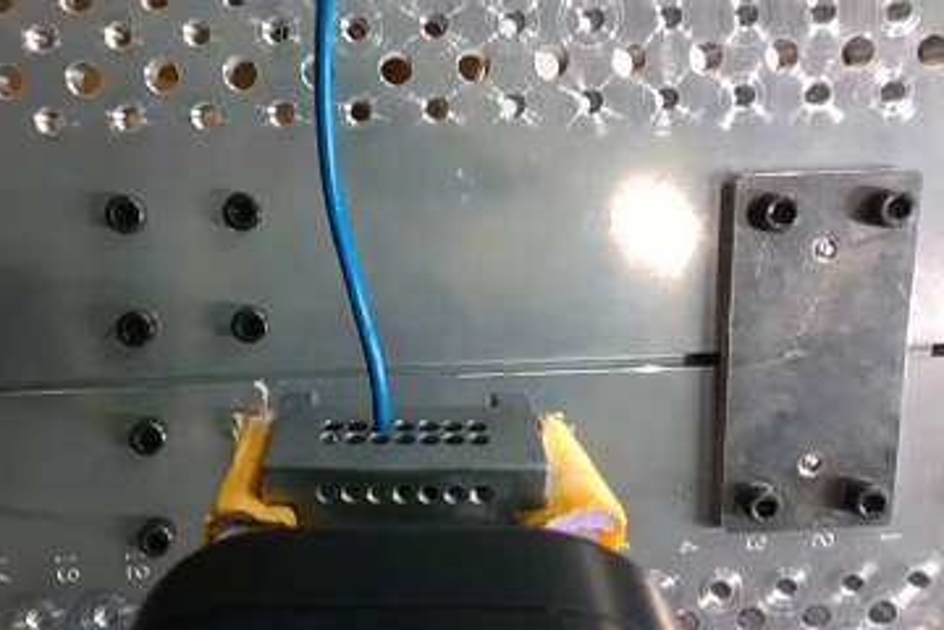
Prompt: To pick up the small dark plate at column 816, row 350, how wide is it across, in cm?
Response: About 5.1 cm

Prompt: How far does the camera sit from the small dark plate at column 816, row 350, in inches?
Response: About 8.6 in

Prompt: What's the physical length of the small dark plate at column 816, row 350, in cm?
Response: About 9.9 cm

